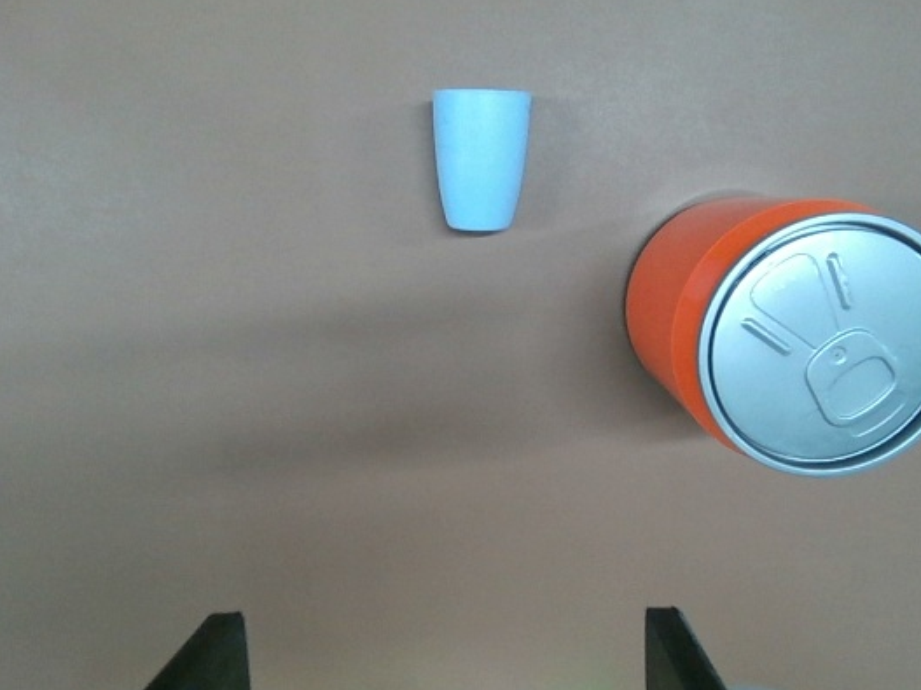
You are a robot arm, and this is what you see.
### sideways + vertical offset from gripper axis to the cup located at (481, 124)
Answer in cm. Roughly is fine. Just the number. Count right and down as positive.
[1, -21]

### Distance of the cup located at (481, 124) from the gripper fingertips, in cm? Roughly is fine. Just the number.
43

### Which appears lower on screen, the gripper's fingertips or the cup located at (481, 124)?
the gripper's fingertips

